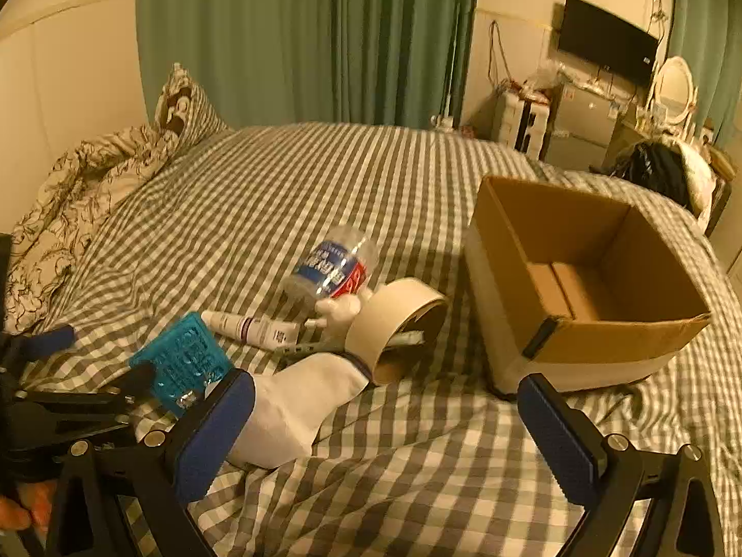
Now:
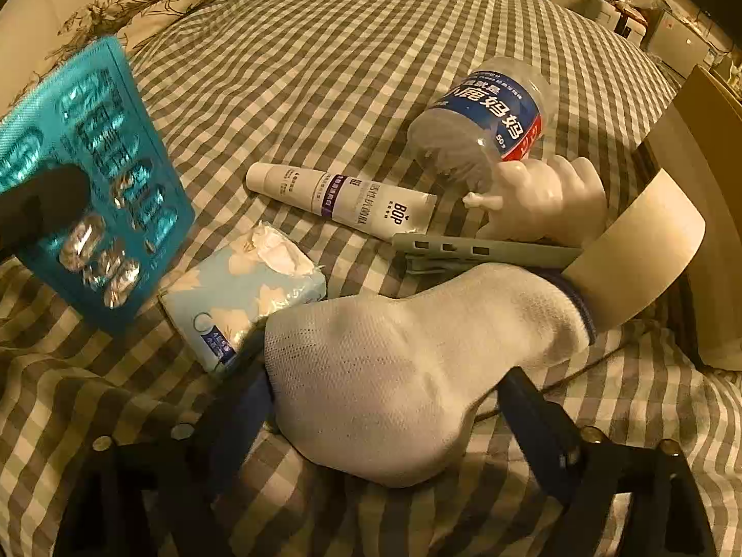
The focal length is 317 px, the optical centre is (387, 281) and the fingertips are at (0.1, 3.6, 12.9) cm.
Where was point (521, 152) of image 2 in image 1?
[347, 289]
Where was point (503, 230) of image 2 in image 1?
[332, 335]
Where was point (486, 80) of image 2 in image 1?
[323, 249]
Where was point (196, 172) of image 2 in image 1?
[171, 315]
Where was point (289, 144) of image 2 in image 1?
[223, 297]
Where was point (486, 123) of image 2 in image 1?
[317, 279]
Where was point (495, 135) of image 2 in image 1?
[323, 284]
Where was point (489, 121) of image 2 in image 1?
[319, 277]
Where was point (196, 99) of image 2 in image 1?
[166, 262]
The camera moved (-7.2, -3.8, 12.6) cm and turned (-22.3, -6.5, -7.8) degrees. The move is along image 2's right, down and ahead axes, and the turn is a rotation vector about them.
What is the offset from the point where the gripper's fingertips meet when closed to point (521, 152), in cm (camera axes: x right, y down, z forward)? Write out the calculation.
Same point in image 1: (347, 289)
Lens distortion: too large to triangulate
Estimated depth ≈ 15.5 cm
Right of the camera ≈ 7.5 cm
Down from the camera ≈ -7.2 cm
Offset = (right, down, depth) − fingertips = (7.5, -7.2, 15.5) − (0.1, 3.6, 12.9) = (7.4, -10.8, 2.6) cm
Would the fingertips close on that exact spot? no
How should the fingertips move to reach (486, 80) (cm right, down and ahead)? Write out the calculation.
Same point in image 1: (323, 249)
Lens distortion: too large to triangulate
Estimated depth ≈ 14.7 cm
Right of the camera ≈ 5.7 cm
Down from the camera ≈ -11.4 cm
Offset = (right, down, depth) − fingertips = (5.7, -11.4, 14.7) − (0.1, 3.6, 12.9) = (5.6, -15.0, 1.8) cm
Would the fingertips close on that exact spot? no
